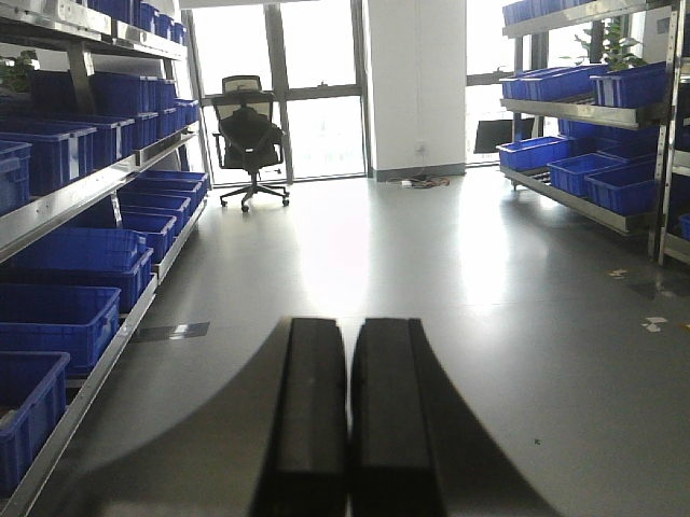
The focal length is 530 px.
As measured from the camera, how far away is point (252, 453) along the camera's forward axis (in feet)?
0.23

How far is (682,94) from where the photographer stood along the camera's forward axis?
2387 mm

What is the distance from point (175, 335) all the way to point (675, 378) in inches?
73.41

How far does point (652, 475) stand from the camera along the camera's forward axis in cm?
132.2

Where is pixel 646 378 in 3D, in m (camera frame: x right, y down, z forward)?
(1.006, 0.465, 1.720)

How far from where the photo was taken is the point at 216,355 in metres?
2.09

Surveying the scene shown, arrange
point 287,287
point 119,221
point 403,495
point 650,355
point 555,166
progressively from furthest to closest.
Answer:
1. point 555,166
2. point 287,287
3. point 119,221
4. point 650,355
5. point 403,495

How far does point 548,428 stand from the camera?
1.53 meters

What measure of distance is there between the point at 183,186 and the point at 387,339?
372.9 cm

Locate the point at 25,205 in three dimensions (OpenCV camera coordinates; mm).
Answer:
(-762, -72, 1326)

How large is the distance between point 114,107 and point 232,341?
1.15 meters

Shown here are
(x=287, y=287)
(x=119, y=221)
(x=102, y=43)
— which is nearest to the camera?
(x=102, y=43)

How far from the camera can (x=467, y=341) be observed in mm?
2040

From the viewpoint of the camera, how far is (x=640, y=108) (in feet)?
8.42

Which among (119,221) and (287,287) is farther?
(287,287)

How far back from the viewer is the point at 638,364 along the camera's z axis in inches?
70.92

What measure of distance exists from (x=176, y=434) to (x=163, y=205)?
3300 mm

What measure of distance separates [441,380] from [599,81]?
3.11 meters

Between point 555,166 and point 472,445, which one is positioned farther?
point 555,166

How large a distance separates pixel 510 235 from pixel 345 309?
139.2 centimetres

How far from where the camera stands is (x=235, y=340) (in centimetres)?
219.9

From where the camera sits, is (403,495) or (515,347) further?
(515,347)

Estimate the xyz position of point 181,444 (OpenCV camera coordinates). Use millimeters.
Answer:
(-20, 28, 72)
